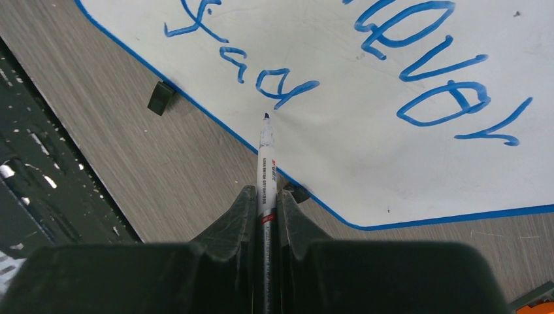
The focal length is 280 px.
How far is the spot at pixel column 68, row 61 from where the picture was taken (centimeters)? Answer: 22.9
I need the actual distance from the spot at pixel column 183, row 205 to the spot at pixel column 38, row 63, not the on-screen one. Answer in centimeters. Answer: 16.6
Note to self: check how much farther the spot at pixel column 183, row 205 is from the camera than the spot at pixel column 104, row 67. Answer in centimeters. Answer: 3.7
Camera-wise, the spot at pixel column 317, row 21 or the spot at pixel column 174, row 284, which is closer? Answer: spot at pixel column 174, row 284
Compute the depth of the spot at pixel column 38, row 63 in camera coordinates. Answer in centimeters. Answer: 22.6
